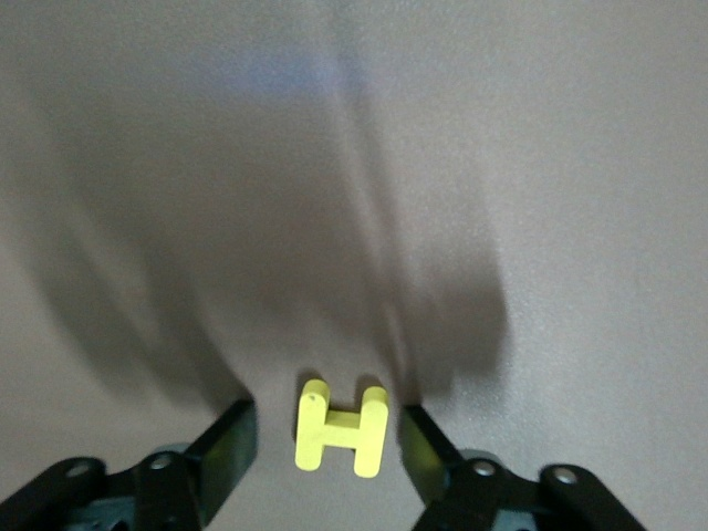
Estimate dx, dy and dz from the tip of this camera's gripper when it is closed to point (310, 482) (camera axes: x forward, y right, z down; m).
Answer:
(-0.006, -0.007, 0.016)

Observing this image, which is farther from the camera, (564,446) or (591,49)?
(564,446)

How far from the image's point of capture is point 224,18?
0.111 m

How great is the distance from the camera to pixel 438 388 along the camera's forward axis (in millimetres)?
142

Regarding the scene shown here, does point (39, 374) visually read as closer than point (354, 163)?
No

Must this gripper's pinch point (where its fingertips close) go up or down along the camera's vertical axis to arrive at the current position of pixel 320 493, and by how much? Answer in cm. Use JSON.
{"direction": "down", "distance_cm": 2.1}

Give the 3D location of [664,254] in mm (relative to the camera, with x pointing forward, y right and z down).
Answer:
(125, 90, -4)

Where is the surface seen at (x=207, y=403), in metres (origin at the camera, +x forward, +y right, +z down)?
(0.148, -0.052, 0.046)

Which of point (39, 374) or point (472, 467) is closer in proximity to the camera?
point (472, 467)

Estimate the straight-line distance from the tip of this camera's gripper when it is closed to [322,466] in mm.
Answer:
13

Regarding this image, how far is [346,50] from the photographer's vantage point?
0.367 ft

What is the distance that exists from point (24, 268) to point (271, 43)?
0.343 feet

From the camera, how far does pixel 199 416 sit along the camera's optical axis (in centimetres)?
15.0

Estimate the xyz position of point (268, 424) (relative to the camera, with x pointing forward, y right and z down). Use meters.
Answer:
(0.150, -0.031, 0.054)

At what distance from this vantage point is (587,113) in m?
0.114

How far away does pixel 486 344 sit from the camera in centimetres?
13.6

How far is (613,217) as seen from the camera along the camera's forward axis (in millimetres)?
122

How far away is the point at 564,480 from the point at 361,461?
6.6 centimetres

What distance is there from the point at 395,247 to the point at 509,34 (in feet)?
0.207

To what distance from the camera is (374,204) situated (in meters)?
0.124

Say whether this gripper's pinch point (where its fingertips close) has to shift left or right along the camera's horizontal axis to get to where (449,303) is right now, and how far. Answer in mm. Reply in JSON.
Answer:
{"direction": "right", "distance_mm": 39}

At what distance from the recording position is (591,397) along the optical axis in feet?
0.462

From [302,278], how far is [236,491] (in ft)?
0.297

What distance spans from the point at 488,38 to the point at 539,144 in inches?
1.22

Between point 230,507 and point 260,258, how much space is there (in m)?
0.102
